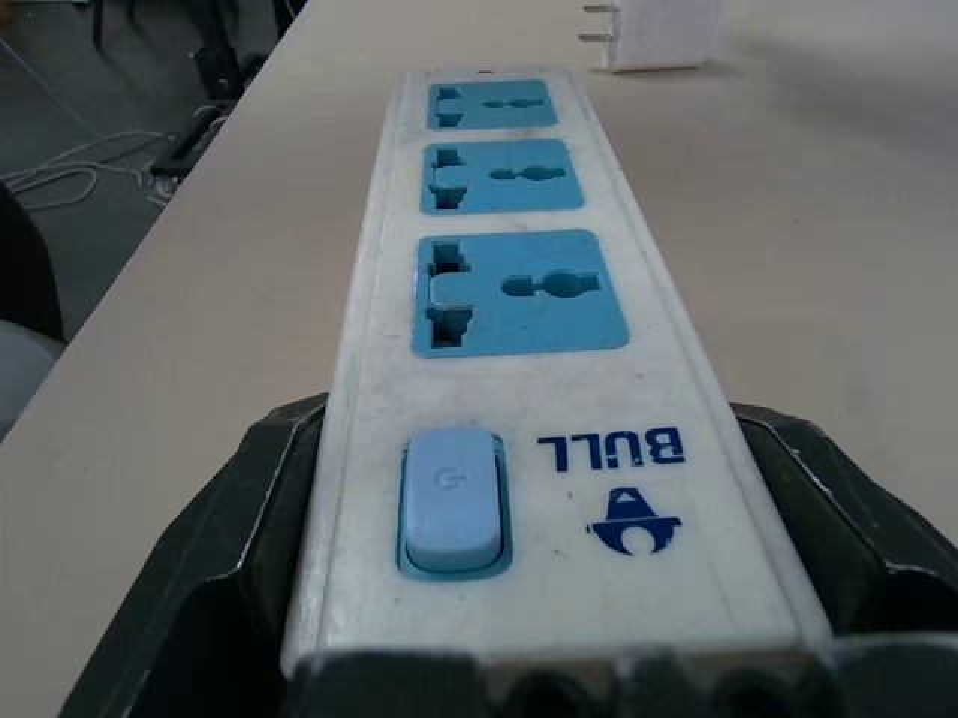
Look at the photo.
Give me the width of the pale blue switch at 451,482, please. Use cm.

1cm

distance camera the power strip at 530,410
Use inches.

3in

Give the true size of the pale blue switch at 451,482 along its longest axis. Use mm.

16mm

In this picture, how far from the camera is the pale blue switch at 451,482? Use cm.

6cm

